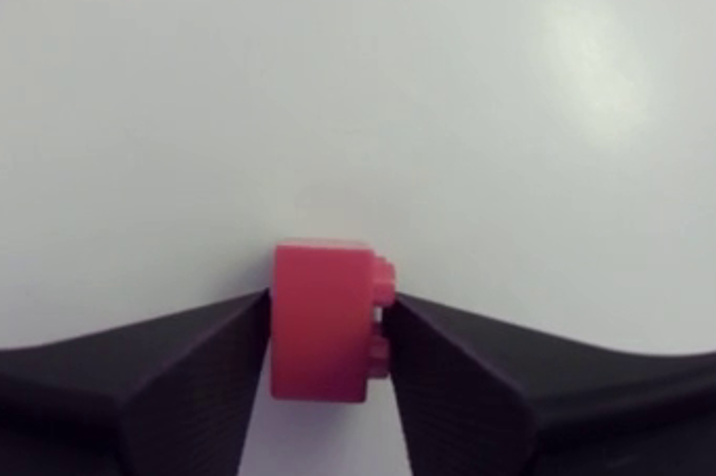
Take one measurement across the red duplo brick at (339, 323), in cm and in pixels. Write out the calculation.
True span: about 2.3 cm
Edges: (272, 321), (381, 325)
Span in pixels = sqrt((381 - 272)^2 + (325 - 321)^2) = 109 px
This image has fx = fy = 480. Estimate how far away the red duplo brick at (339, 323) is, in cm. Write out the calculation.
Depth = focal length * true span / span in pixels = 480 * 2.3 / 109 = 10.1 cm
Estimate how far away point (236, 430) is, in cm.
7.9
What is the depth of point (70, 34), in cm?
12.9
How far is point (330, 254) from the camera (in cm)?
9.5
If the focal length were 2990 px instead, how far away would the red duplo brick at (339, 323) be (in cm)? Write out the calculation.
Depth = focal length * true span / span in pixels = 2990 * 2.3 / 109 = 63.1 cm
